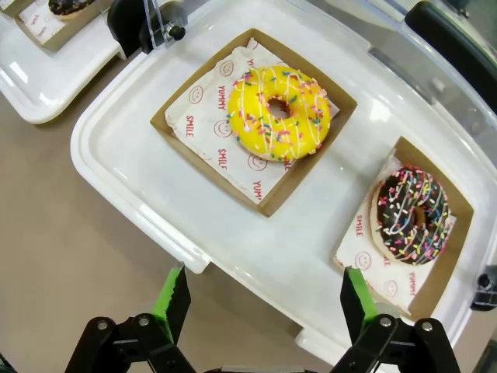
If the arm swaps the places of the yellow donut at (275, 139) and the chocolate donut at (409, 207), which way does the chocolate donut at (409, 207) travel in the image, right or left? left
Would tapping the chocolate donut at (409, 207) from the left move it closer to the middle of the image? no
